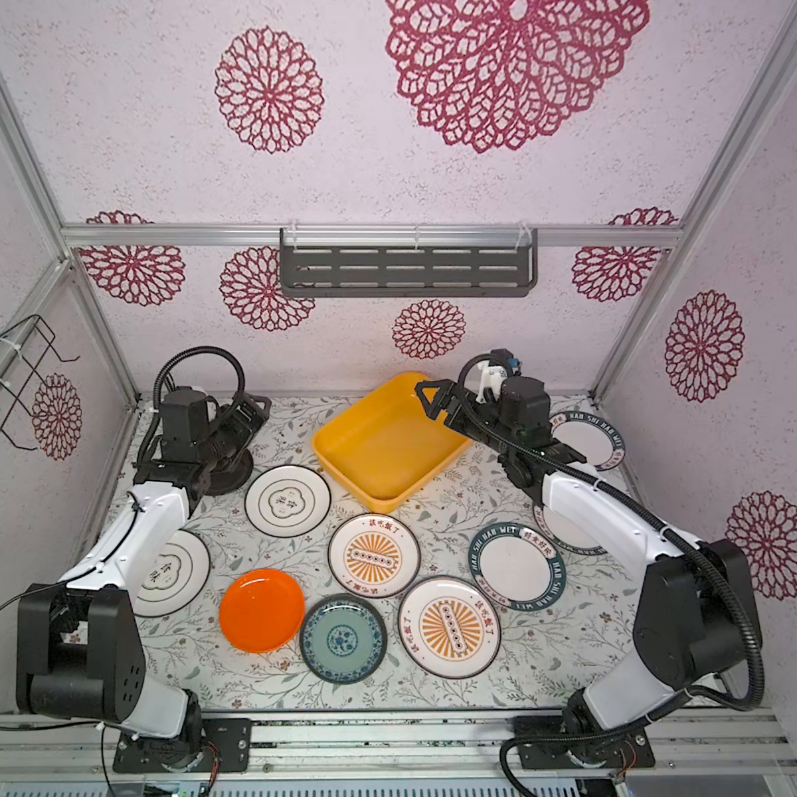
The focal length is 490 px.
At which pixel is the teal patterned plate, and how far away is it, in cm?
(343, 639), 85.8 cm
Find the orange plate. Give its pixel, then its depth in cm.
(264, 610), 87.5 cm
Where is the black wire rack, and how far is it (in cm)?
(1, 400), 76.8 cm
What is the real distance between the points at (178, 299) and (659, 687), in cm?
105.8
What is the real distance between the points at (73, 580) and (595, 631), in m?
0.833
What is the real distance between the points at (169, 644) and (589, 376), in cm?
113.9
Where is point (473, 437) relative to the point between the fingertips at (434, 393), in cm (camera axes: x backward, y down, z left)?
9.0, 7.7, -4.6
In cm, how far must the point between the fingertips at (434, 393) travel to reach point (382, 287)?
25.1
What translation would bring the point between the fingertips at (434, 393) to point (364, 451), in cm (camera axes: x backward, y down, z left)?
-24.6, 10.7, 11.2
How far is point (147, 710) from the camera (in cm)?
56.0
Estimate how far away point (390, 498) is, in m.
0.966
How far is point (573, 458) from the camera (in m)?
0.640
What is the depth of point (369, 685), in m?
0.815
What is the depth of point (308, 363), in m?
1.239
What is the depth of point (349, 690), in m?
0.808
